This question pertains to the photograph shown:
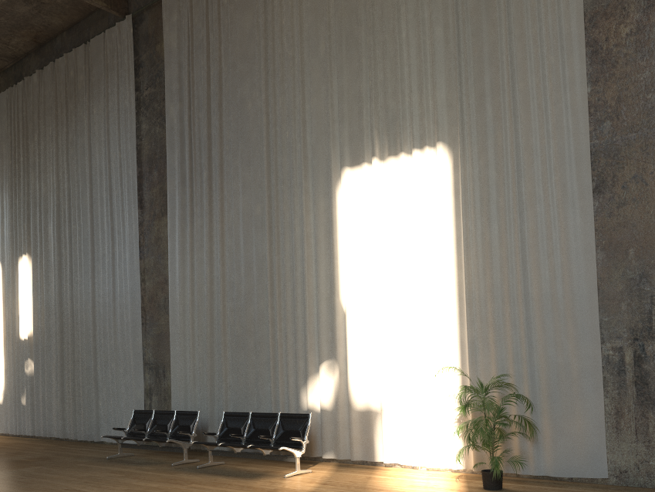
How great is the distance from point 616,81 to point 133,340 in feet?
31.1

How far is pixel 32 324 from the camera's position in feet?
52.0

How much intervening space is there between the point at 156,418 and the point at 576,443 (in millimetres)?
6940

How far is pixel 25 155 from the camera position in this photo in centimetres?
1668

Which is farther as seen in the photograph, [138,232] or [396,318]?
[138,232]

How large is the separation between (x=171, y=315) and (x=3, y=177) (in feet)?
25.0

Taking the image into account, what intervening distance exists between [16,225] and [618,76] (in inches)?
545

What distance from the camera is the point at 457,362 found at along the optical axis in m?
8.91

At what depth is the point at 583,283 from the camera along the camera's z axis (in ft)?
26.4

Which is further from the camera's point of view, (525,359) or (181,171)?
(181,171)

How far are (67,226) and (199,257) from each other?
452cm

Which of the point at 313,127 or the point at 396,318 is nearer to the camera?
the point at 396,318

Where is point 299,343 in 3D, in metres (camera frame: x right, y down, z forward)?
(-0.44, 1.52, 10.58)

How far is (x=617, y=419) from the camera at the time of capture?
774 centimetres

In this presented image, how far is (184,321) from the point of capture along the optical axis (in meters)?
12.4

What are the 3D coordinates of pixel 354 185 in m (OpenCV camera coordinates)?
(0.40, -0.87, 10.31)

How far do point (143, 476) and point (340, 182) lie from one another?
5237 mm

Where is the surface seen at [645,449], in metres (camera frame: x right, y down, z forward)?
(3.58, 2.28, 7.51)

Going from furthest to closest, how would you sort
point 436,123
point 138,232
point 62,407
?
point 62,407 > point 138,232 > point 436,123

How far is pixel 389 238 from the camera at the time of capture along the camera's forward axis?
32.3 ft

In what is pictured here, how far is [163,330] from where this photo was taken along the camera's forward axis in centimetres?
1300

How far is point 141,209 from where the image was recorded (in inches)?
543

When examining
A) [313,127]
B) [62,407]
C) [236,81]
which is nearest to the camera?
[313,127]
